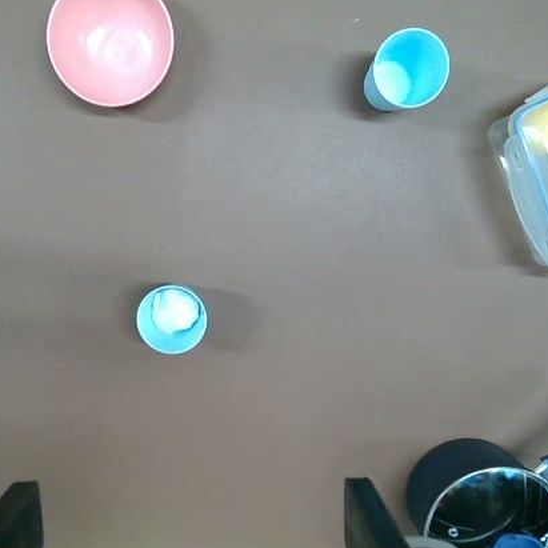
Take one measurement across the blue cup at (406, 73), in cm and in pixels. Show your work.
Physical span ≈ 8.5 cm
Edge pixels: (406, 28), (406, 108)
Span in the image = 108 - 28 = 80 px
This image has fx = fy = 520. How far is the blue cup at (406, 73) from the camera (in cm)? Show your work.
Depth = focal length · physical span / span in the image = 520 · 8.5 / 80 = 55.2 cm
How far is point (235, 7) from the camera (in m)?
0.585
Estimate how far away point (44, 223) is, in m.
0.635
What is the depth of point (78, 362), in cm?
66.9
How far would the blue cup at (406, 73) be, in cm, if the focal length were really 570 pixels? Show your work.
Depth = focal length · physical span / span in the image = 570 · 8.5 / 80 = 60.6 cm
